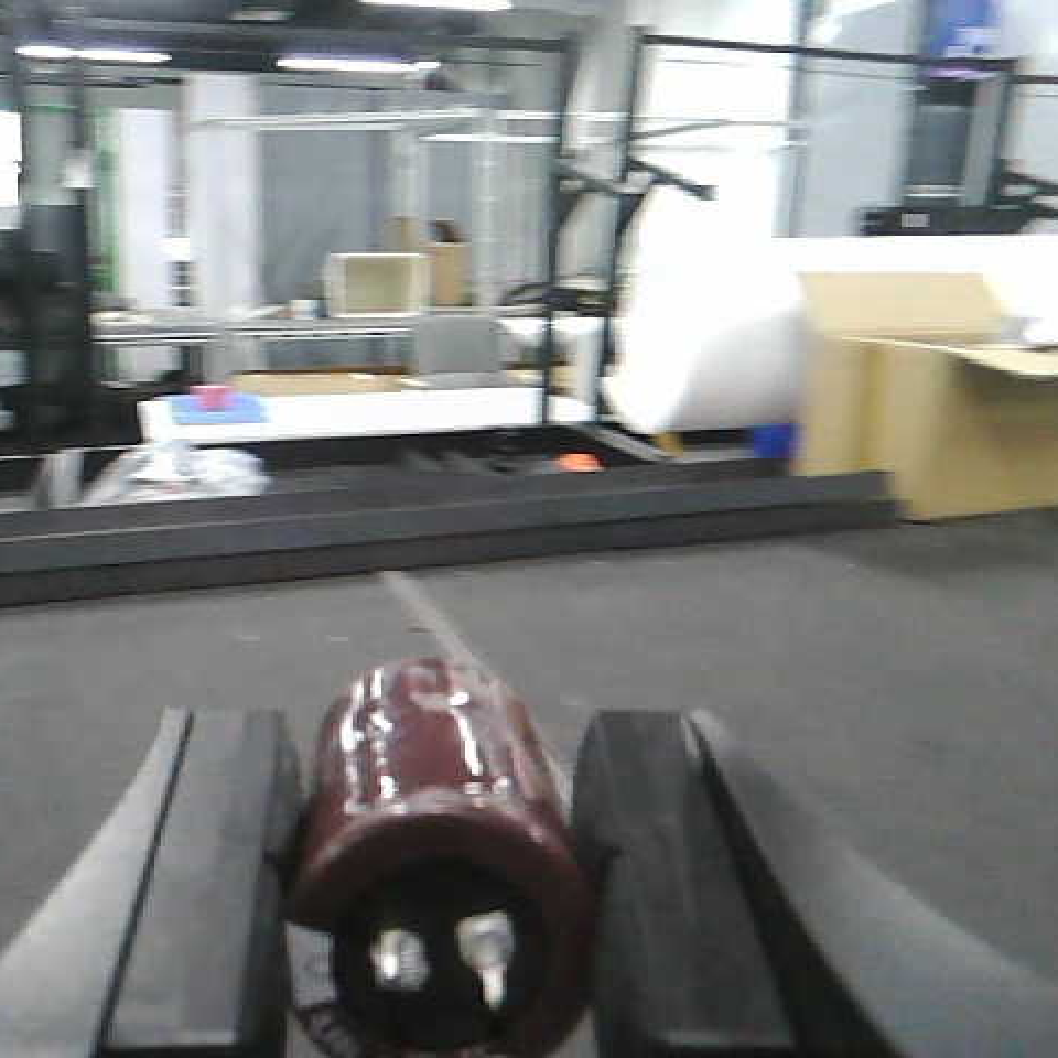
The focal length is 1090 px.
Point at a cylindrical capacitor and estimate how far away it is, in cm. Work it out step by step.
Pixel: (444, 887)
Edges: (300, 858), (574, 858)
Size in the image = 574 − 300 = 274 px
Actual size ≈ 2.4 cm
Depth = focal length × actual size ÷ size in the image = 1090 × 2.4 ÷ 274 = 9.5 cm
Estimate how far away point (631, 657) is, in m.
1.04
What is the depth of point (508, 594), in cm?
120.2
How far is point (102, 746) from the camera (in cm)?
85.7
